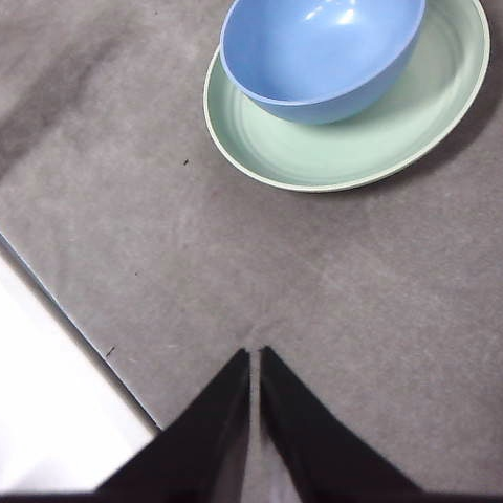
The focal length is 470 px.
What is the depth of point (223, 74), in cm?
37.1
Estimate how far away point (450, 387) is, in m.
0.259
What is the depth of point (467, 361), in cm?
26.0
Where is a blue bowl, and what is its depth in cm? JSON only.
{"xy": [319, 53], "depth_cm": 36.0}
